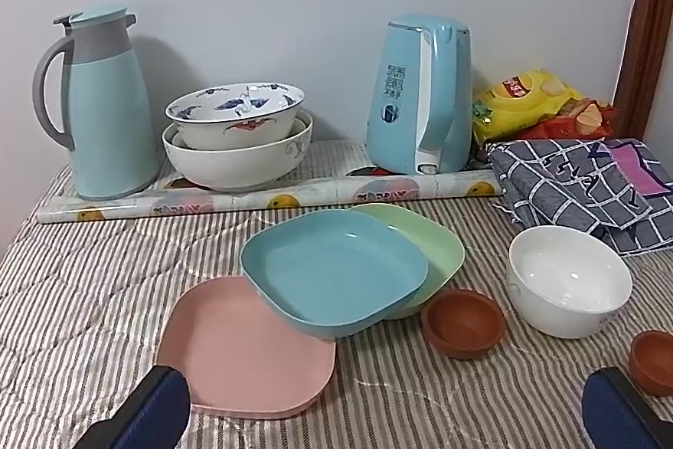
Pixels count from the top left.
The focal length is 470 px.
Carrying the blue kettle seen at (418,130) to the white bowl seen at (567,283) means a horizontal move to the right in the frame.
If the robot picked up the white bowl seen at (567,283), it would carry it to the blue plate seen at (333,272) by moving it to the left in the frame.
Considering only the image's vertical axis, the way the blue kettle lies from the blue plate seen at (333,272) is up.
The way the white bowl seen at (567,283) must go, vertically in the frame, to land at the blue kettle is up.
